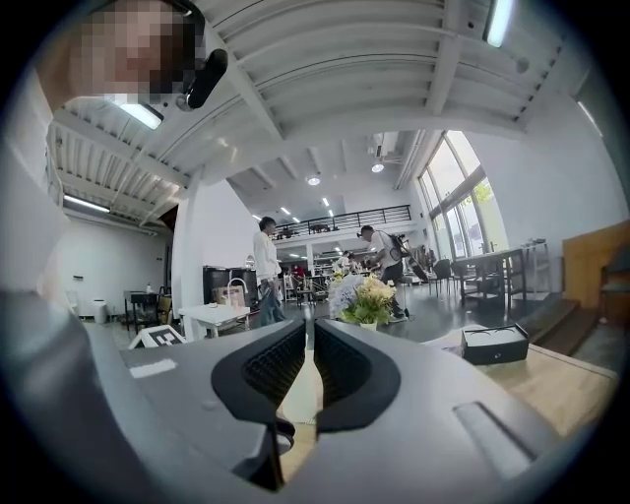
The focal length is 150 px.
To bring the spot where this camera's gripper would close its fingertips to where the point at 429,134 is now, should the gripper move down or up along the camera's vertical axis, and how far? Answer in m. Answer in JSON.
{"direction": "up", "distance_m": 3.456}

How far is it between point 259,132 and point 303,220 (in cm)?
562.8

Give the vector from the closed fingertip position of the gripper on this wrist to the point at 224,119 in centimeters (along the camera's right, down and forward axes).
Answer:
(-102.3, -154.6, 114.8)

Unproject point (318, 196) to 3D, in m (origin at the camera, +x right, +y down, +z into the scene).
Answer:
(0.252, -2.484, 6.999)

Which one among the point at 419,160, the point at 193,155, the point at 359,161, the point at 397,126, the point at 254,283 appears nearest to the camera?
the point at 397,126

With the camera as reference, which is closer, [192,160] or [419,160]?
[192,160]

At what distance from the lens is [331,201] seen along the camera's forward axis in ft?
22.62

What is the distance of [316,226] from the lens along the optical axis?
697.8cm

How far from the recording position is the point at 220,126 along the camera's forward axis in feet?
4.36

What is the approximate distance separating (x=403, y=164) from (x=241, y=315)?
7048 millimetres

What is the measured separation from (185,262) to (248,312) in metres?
1.24

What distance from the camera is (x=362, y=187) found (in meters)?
6.71

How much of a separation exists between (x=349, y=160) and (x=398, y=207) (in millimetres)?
3090

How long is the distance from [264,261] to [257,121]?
1.75 m

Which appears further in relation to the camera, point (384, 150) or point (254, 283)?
point (384, 150)

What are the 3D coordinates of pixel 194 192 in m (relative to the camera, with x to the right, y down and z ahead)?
(-1.843, -0.853, 1.865)

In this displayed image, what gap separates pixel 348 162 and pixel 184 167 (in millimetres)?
6018

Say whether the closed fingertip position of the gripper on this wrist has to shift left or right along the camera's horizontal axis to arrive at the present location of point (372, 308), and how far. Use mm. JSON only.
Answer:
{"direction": "right", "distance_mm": 202}

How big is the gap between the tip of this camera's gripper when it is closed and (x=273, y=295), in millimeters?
1939

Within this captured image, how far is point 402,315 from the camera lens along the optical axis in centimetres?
193.6

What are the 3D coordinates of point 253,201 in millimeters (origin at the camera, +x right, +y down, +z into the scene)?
(-3261, -2519, 7600)

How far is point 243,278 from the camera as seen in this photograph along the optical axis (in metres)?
3.03

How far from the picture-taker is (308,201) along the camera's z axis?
709.8cm

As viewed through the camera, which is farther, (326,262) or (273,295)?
(326,262)

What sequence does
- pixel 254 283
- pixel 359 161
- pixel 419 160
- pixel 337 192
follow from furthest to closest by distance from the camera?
1. pixel 337 192
2. pixel 359 161
3. pixel 419 160
4. pixel 254 283

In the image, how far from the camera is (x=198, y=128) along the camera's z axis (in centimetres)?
124.6

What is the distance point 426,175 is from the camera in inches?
183.37
